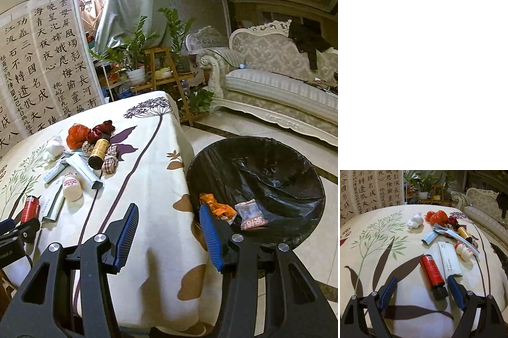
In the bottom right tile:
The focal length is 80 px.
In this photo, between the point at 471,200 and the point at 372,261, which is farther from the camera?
the point at 471,200

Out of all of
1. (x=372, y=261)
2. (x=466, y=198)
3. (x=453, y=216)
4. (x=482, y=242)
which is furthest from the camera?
(x=466, y=198)

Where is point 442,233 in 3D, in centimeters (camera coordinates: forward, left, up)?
(18.8, -4.5, 5.0)

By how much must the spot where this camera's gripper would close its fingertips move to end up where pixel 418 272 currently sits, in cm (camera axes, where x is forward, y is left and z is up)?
(0.2, 0.5, 0.8)

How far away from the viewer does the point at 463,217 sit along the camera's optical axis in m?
0.305

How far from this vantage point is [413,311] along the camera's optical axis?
0.089 metres

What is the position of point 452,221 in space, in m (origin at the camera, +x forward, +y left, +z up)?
(0.213, -0.085, 0.097)

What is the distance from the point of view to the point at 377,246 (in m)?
0.168

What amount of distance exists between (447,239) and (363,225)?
33.3 cm

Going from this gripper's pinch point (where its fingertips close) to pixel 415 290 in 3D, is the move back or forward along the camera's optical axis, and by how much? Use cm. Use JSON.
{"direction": "back", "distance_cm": 1.9}

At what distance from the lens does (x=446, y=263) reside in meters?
0.136

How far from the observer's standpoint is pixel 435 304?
0.320ft

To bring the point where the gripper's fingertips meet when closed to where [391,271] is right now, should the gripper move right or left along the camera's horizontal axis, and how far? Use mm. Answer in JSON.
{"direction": "left", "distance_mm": 54}

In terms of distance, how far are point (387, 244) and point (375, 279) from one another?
86 millimetres

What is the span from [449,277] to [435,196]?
129.2cm

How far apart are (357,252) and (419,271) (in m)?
0.168

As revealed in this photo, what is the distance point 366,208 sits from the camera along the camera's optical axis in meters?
0.599

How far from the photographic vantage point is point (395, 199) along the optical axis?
0.802 m

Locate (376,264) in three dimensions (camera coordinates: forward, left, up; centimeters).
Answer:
(13.5, 9.4, -2.0)

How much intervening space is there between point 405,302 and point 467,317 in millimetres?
86

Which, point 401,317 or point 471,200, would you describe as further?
point 471,200

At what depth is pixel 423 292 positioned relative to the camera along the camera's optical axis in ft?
0.358

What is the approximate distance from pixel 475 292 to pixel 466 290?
5.8cm

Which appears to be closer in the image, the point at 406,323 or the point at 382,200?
the point at 406,323

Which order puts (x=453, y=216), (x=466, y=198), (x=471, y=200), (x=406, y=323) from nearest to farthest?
(x=406, y=323) → (x=453, y=216) → (x=466, y=198) → (x=471, y=200)

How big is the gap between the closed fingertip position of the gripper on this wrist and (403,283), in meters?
0.032

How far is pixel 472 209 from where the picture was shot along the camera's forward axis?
1.142m
